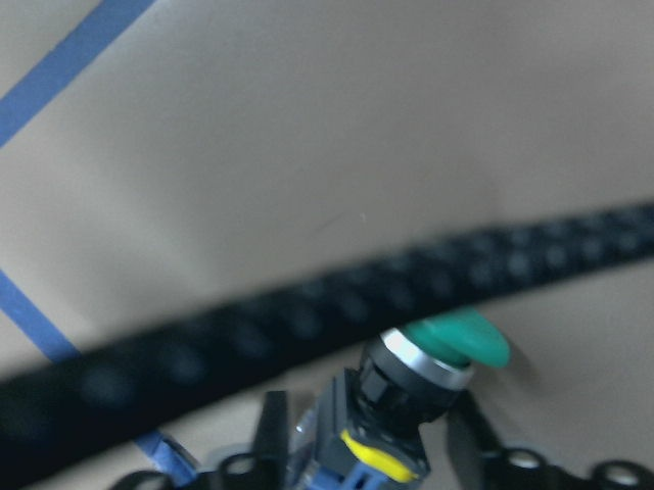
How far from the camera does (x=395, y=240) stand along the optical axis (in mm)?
152

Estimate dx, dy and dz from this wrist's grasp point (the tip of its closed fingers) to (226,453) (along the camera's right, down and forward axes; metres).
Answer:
(-0.049, 0.016, 0.009)

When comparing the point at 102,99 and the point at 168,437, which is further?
the point at 168,437

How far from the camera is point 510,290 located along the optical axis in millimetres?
156

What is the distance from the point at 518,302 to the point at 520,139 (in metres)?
0.053

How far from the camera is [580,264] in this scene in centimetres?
15.4

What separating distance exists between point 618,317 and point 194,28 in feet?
0.535

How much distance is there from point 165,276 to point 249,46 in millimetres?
77

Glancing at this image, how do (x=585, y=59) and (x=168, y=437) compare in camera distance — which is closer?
(x=585, y=59)

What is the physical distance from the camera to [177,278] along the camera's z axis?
15.6cm

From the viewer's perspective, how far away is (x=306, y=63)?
14.1 cm

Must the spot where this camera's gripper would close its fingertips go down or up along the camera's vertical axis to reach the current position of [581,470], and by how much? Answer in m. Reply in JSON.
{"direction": "down", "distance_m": 0.023}

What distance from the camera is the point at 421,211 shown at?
0.150 m

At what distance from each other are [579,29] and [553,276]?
7.5 centimetres

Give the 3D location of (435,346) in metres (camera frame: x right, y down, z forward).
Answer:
(0.029, 0.027, 0.128)

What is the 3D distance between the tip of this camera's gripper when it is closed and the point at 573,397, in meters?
0.072

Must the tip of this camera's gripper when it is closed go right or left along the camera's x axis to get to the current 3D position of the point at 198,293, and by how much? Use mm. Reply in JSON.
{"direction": "left", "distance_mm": 56}

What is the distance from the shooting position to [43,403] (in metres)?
0.143

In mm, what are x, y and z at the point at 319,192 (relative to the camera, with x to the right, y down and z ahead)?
(-3, -17, 149)

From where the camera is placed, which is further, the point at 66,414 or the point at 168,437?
the point at 168,437

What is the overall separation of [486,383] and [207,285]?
0.329 feet

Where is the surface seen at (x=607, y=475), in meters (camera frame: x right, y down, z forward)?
(0.068, 0.056, 0.115)

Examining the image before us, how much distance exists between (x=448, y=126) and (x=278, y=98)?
0.052 m

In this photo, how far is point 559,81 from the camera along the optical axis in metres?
0.142

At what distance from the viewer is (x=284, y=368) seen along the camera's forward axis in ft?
0.527
